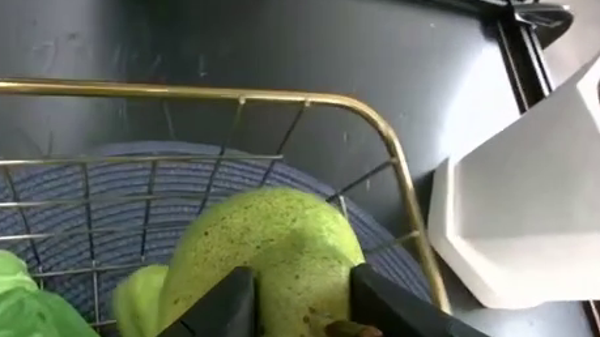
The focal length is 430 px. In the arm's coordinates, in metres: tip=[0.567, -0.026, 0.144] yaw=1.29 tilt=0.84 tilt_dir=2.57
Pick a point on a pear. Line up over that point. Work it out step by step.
Pear: pixel (267, 291)
Going straight down, the gripper lands at: (310, 289)
Gap right in the picture ≈ -0.014 m
Gap up in the picture ≈ -0.003 m
Picture right, in the arm's axes = (cos(yaw), sin(yaw)) = (cos(1.29), sin(1.29)) = (0.277, 0.961)
Picture up, in the arm's axes = (-sin(yaw), cos(yaw)) = (-0.961, 0.277)
Move = gap right · picture right + gap up · picture up = -0.014 · (0.277, 0.961) + (-0.003) · (-0.961, 0.277) = (-0.001, -0.014) m
New position = tip + move = (0.567, -0.026) + (-0.001, -0.014) = (0.566, -0.040) m
Length of the move = √((-0.001)² + (-0.014)²) = 0.014 m
Lined up before moving (within 0.02 m)? 0.014 < 0.02, so yes
